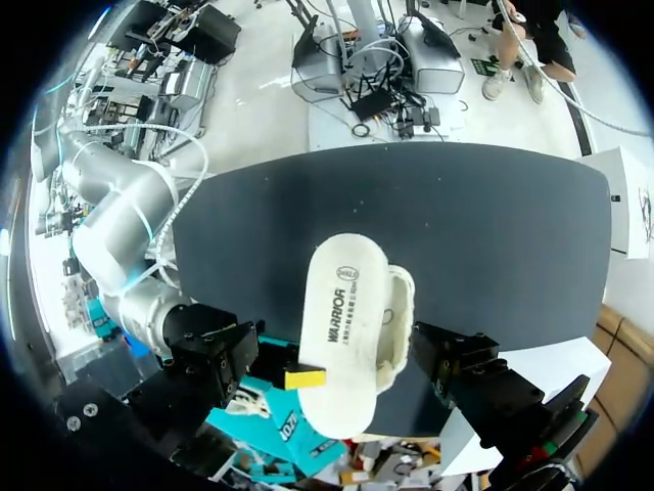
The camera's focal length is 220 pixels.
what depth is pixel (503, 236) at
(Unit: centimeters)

Roughly 28.1 cm.

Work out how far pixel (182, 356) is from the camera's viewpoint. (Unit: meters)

0.061 m, roughly.

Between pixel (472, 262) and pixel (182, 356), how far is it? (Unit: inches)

About 14.8 in.

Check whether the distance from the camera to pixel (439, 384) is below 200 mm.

Yes.

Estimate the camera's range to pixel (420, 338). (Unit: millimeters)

It's roughly 97 mm from the lens.

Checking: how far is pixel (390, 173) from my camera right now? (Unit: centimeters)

32.1 cm, roughly.

